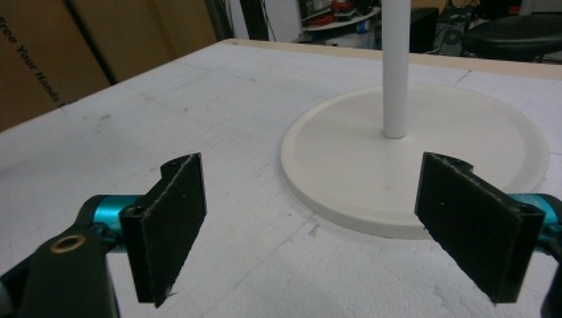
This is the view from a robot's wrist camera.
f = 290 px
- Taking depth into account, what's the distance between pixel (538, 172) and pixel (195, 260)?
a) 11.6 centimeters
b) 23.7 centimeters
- b)
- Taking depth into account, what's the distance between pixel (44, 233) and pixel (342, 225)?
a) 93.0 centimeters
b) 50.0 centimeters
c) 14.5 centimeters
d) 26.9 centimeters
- d)
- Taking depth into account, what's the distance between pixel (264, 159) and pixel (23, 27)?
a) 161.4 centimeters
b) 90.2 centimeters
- a)
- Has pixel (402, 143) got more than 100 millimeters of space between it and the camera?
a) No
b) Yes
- b)
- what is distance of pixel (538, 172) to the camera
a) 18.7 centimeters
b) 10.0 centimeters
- a)
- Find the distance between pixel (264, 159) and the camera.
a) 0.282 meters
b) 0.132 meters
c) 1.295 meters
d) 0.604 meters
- a)
